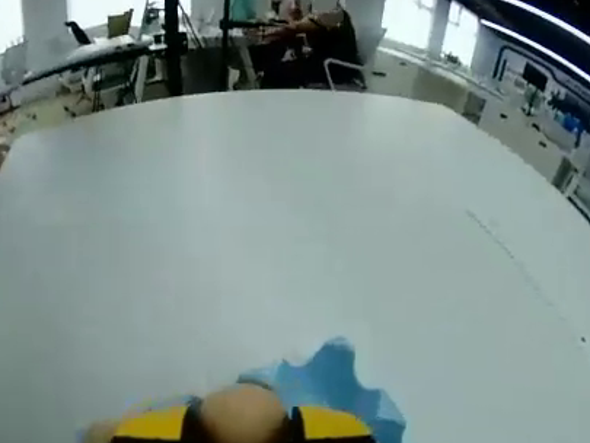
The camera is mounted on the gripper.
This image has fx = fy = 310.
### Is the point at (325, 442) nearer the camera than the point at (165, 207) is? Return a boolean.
true

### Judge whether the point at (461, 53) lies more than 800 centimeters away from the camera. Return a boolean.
false

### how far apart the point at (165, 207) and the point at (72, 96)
~396.3 centimeters

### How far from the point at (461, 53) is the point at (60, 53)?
~712.7 centimeters

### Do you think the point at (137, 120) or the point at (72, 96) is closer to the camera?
the point at (137, 120)

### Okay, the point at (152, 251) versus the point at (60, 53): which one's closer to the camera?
the point at (152, 251)

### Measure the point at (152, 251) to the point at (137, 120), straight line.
~31.4 centimeters

